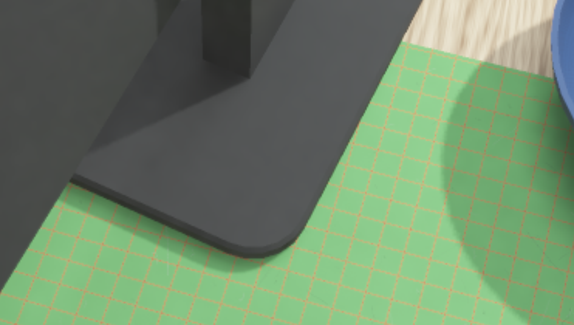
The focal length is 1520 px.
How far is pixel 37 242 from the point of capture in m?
0.684

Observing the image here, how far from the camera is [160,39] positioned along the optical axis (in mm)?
727

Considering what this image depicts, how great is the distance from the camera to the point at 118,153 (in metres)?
0.696

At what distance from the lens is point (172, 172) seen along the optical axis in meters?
0.692

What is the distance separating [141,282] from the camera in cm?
67.7

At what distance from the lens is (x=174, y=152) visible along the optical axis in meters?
0.697

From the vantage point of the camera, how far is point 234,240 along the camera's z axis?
67.7 centimetres

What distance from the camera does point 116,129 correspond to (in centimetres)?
70.2
